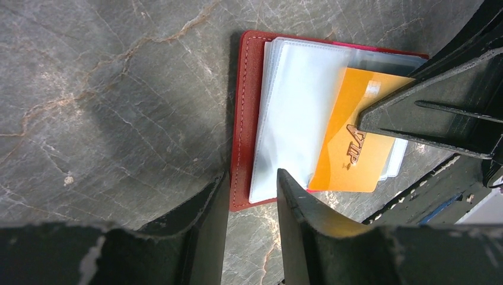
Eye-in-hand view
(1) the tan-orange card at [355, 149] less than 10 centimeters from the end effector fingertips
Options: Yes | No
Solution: Yes
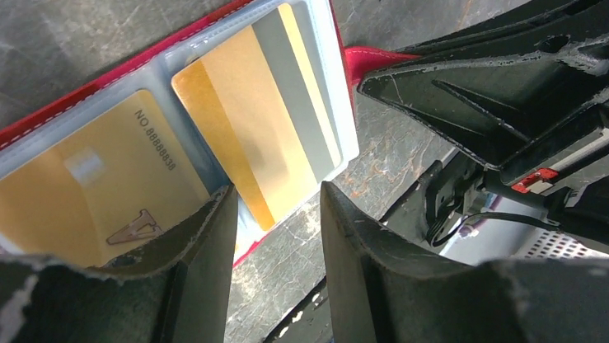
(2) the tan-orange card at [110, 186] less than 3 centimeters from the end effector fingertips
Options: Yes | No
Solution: No
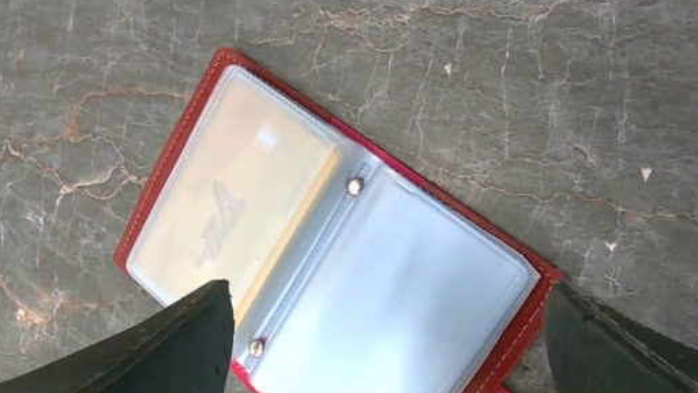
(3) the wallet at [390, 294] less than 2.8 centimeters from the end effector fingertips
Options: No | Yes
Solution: No
